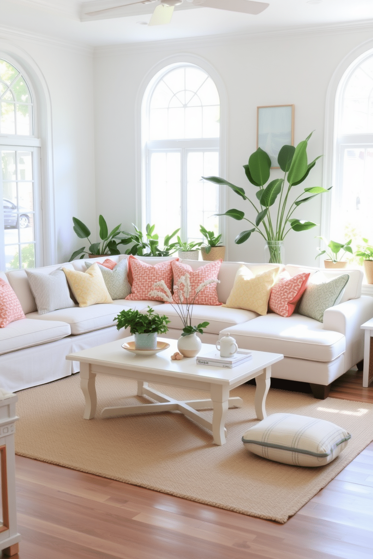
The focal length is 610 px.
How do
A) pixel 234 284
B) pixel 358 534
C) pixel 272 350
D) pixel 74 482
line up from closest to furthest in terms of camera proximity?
1. pixel 358 534
2. pixel 74 482
3. pixel 272 350
4. pixel 234 284

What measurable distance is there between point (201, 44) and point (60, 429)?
4513 millimetres

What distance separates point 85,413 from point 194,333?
0.87 m

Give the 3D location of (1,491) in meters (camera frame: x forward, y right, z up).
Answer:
(2.40, -0.73, -0.83)

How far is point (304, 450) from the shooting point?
3150mm

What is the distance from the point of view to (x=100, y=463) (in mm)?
3283

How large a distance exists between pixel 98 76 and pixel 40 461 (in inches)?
203

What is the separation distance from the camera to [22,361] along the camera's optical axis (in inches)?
174

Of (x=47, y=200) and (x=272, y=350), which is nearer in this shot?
(x=272, y=350)

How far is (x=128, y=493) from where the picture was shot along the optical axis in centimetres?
295

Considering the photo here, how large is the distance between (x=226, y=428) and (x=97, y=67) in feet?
16.4

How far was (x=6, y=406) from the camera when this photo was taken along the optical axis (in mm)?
2434

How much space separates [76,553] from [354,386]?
2.87 meters

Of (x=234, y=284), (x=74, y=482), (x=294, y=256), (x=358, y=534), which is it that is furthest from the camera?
(x=294, y=256)

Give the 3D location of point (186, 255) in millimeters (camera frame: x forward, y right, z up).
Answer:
(6648, -2, 263)

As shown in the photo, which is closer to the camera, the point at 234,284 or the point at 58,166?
the point at 234,284

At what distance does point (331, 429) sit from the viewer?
3.30 m

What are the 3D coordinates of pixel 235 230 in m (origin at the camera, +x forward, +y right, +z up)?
(6.61, 0.53, 0.53)

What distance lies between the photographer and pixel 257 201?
21.1 ft

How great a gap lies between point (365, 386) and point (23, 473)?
8.76ft

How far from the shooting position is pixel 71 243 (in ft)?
23.3

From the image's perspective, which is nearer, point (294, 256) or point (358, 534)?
point (358, 534)

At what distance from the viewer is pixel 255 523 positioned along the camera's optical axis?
2.68 metres
